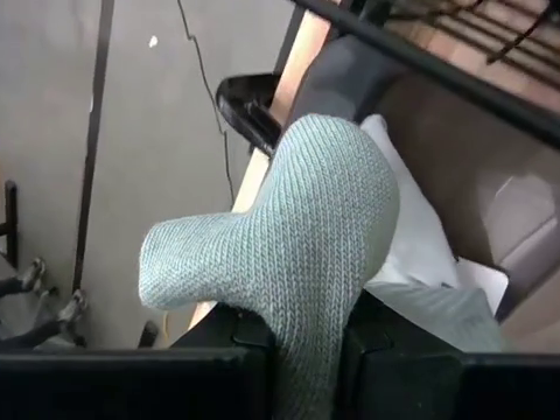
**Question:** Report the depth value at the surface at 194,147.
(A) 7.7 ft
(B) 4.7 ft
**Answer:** B

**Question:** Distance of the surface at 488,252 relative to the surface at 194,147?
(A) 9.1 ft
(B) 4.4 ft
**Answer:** B

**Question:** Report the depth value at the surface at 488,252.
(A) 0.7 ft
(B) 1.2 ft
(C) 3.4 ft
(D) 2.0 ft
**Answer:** A

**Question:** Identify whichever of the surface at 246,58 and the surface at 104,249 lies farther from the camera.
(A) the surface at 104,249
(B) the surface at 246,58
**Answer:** A

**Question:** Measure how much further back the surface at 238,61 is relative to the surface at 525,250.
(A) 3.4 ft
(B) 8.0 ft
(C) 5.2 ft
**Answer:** A

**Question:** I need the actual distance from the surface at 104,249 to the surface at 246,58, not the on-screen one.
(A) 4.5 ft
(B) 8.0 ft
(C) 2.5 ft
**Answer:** A

